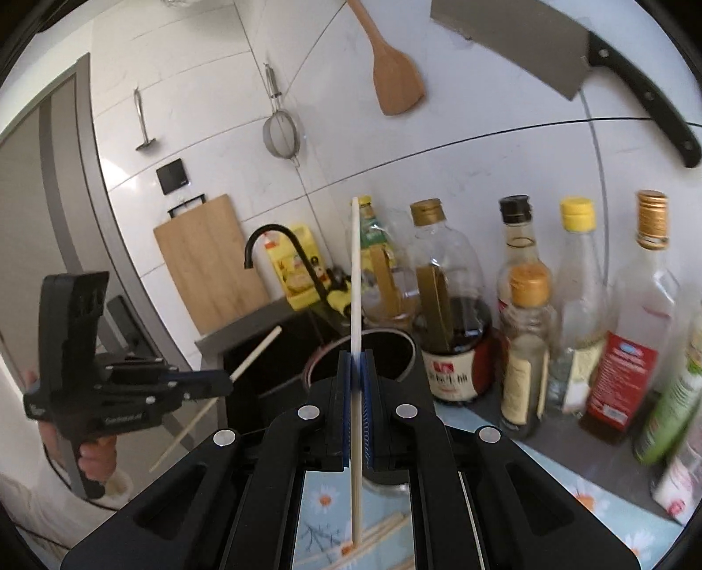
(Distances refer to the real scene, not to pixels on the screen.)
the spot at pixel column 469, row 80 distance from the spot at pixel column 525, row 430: 39 centimeters.
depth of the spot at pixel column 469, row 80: 21 centimeters.
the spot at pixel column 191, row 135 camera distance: 63 centimeters.
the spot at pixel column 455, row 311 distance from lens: 28 centimeters.
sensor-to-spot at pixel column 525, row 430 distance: 22 centimeters.
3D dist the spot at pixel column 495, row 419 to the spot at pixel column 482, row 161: 31 centimeters.
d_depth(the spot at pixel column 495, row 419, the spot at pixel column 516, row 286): 9 centimeters.
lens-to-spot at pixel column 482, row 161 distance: 26 centimeters.
